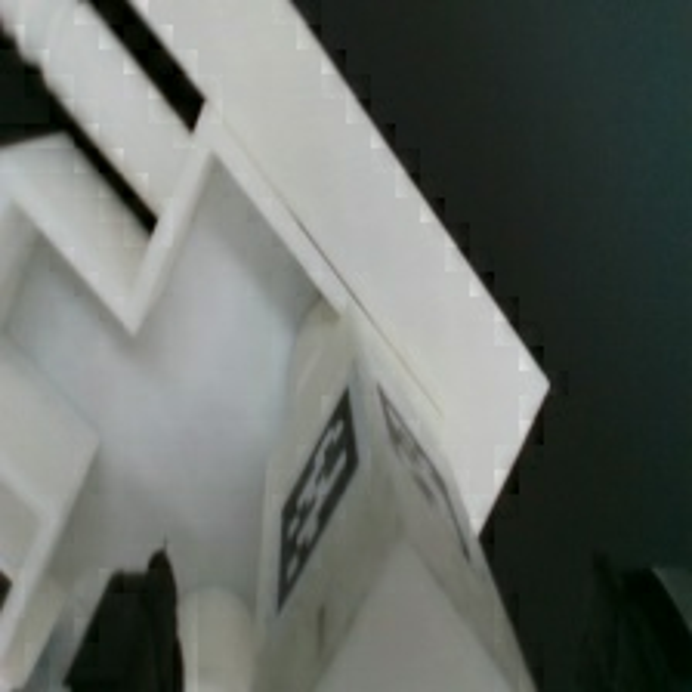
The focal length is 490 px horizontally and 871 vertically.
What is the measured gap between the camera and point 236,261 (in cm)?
14.1

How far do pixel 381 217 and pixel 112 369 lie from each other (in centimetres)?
8.3

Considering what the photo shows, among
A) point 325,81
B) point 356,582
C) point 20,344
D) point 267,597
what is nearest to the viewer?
point 356,582

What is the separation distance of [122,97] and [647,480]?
0.176 m

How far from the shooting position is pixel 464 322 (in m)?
0.123

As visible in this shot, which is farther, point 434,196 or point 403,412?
point 434,196

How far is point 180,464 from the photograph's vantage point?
149 millimetres

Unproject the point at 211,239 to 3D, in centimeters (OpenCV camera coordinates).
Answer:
(-4.0, -1.6, 13.9)

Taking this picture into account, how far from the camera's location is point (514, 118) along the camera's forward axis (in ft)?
0.472

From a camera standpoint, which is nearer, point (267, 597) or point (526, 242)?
point (267, 597)

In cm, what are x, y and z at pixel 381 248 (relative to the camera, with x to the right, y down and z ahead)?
(0.7, -1.2, 11.7)

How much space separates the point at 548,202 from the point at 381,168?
0.207 feet

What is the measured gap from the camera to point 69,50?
114mm

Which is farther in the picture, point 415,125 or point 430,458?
point 415,125

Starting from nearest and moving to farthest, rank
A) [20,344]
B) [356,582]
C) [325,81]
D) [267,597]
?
1. [356,582]
2. [267,597]
3. [325,81]
4. [20,344]

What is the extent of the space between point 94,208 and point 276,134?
0.051m

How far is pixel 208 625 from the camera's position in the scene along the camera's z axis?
146 millimetres

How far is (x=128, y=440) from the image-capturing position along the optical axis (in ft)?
0.478

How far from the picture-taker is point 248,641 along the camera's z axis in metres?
0.153

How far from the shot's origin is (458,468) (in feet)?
0.422

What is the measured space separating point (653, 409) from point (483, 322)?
8.1 centimetres

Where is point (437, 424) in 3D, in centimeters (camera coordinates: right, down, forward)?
(2.2, 1.2, 12.6)

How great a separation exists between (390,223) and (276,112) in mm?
30
